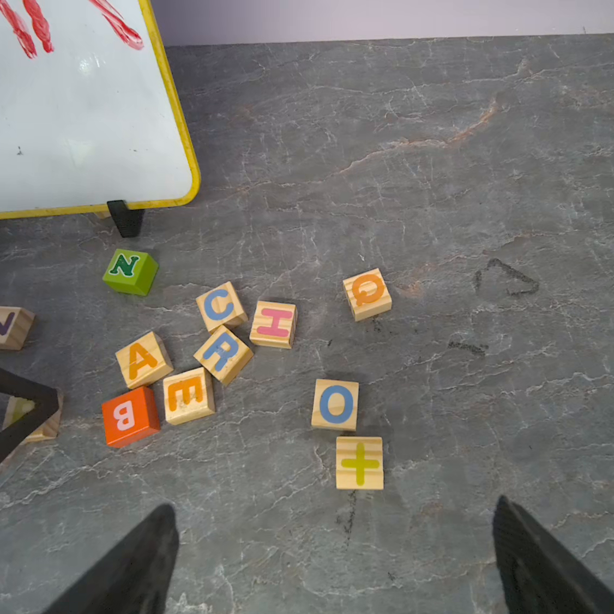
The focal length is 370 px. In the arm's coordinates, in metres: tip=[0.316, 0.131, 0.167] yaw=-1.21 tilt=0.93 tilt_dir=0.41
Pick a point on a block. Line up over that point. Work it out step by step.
Block: pixel (144, 359)
Where the gripper would land: (351, 522)
Gap right in the picture ≈ -0.151 m
Gap up in the picture ≈ 0.099 m
Picture right, in the arm's axes = (cos(yaw), sin(yaw)) = (cos(-1.21), sin(-1.21)) = (0.353, -0.936)
Picture up, in the arm's axes = (-sin(yaw), cos(yaw)) = (0.936, 0.353)
Move = gap right × picture right + gap up × picture up = -0.151 × (0.353, -0.936) + 0.099 × (0.936, 0.353) = (0.039, 0.176) m
Target = tip + move = (0.316, 0.131) + (0.039, 0.176) = (0.355, 0.307) m
Distance to move = √(0.039² + 0.176²) = 0.180 m
Already lined up (within 0.02 m)? 0.180 ≥ 0.02, so no
